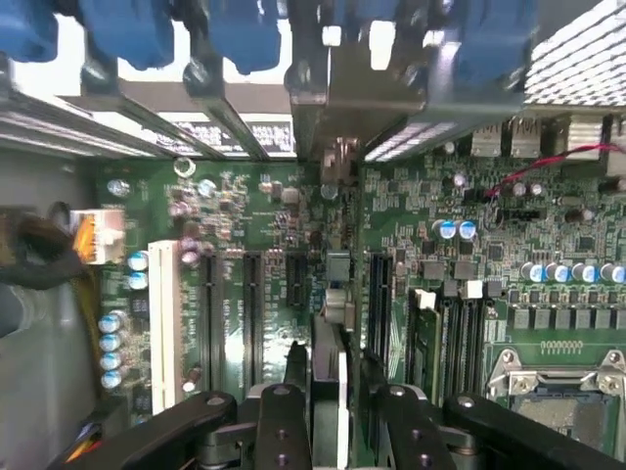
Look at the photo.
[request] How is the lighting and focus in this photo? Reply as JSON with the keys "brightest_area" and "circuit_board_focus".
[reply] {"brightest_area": "the openings along the top edge, which look washed out to white", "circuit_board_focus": "slightly soft, but the larger components are clear"}
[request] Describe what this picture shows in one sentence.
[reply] A black gripper reaches into an open computer case over a green circuit board with slots, capacitors and a processor socket, with blue clips along the top edge.
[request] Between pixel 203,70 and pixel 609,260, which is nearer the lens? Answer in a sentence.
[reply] When pixel 609,260 and pixel 203,70 are compared by distance to the camera, the closer is pixel 203,70.
